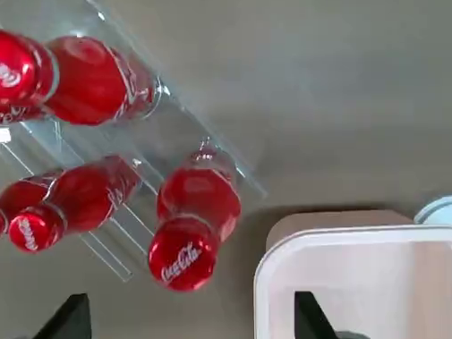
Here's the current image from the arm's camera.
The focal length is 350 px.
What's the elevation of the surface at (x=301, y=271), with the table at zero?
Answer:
about 0.0 cm
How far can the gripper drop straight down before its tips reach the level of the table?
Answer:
about 31.9 cm
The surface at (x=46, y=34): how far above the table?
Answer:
about 0.0 cm
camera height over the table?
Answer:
about 46.1 cm
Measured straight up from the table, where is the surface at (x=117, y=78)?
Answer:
about 25.9 cm
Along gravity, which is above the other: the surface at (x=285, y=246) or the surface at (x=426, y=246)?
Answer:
the surface at (x=285, y=246)
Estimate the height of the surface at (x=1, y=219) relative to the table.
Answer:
about 19.8 cm
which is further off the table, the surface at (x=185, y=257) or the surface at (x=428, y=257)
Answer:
the surface at (x=185, y=257)
